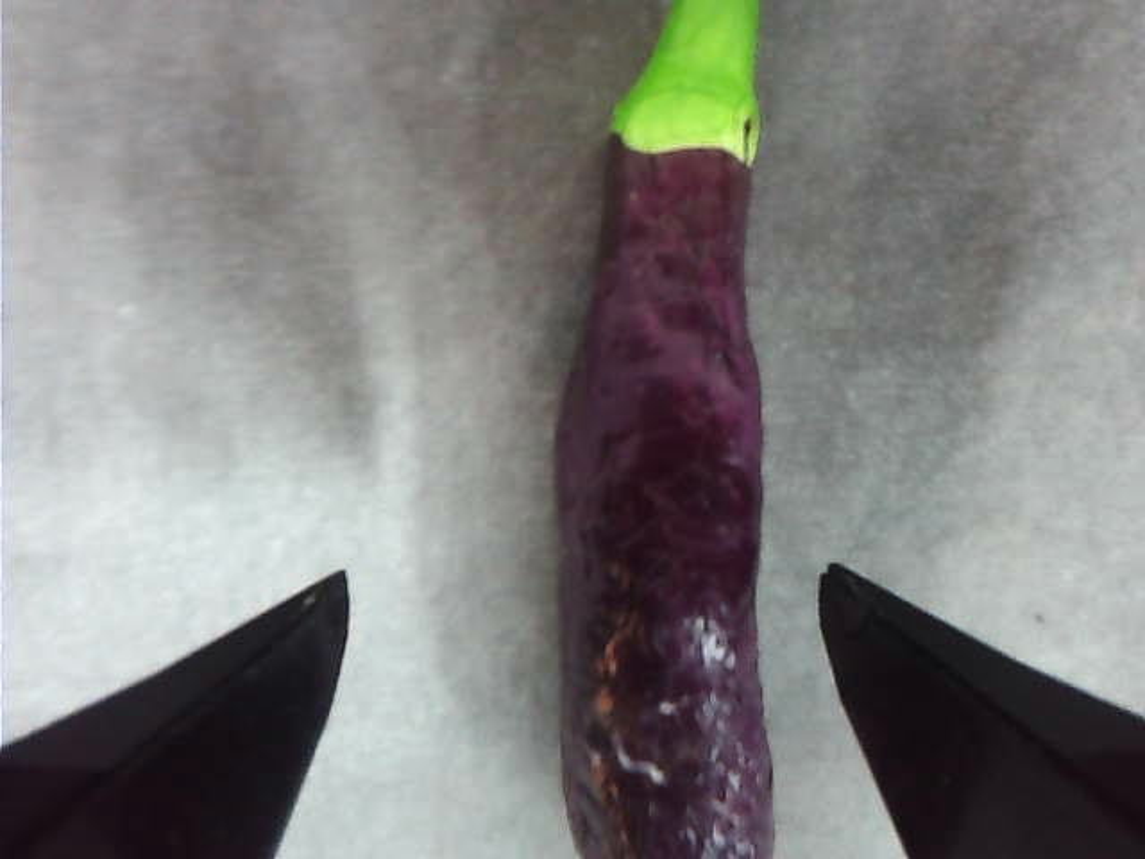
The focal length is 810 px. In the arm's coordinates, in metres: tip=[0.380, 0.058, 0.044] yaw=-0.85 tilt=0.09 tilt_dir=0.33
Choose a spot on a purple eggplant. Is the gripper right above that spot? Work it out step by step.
Purple eggplant: at (666, 537)
Where the gripper would land: (585, 595)
Error right in the image ≈ 0.012 m
Error up in the image ≈ 0.014 m
Image right, in the arm's axes = (cos(yaw), sin(yaw)) = (cos(-0.85), sin(-0.85)) = (0.660, -0.751)
Image up, in the arm's axes = (-sin(yaw), cos(yaw)) = (0.751, 0.660)
Move = error right × image right + error up × image up = 0.012 × (0.660, -0.751) + 0.014 × (0.751, 0.660) = (0.018, 0.000) m
Goal = tip + move = (0.380, 0.058) + (0.018, 0.000) = (0.398, 0.058) m
Distance to move = √(0.018² + 0.000²) = 0.018 m
Lined up (within 0.02 m)? 0.018 < 0.02, so yes
